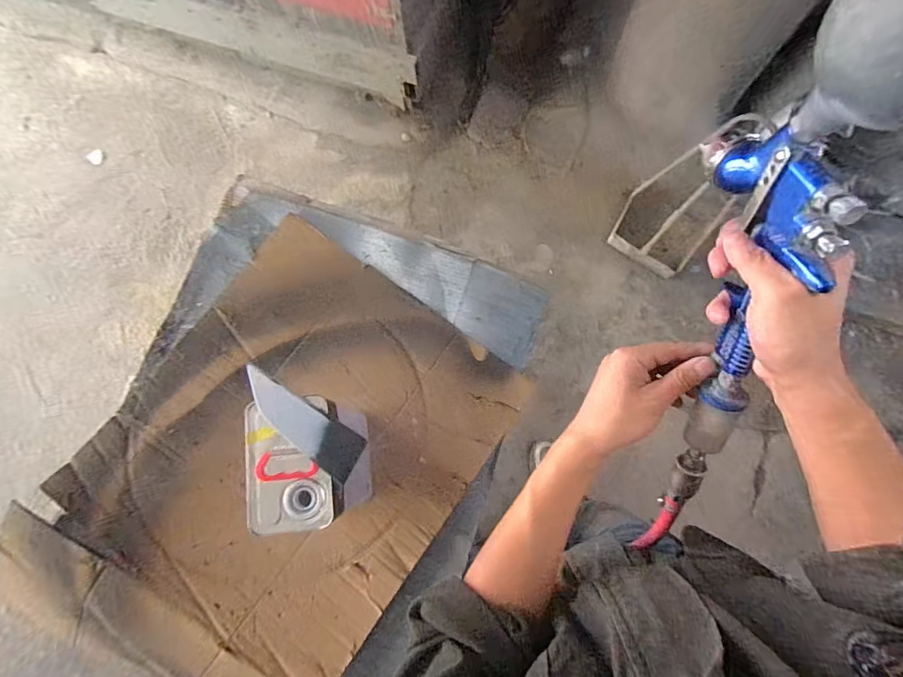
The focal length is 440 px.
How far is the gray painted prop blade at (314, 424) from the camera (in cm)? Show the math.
Edges: (246, 372), (365, 449)
Actual size ≈ 18.3 cm
Size in pixels = sqrt((365 - 246)^2 + (449 - 372)^2) = 142 px
Depth = focal length * actual size / size in pixels = 440 * 18.3 / 142 = 56.7 cm
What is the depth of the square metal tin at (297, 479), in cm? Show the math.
Edges: (307, 396), (307, 533)
Actual size ≈ 21.5 cm
Size in pixels = 533 - 396 = 137 px
Depth = focal length * actual size / size in pixels = 440 * 21.5 / 137 = 69.1 cm
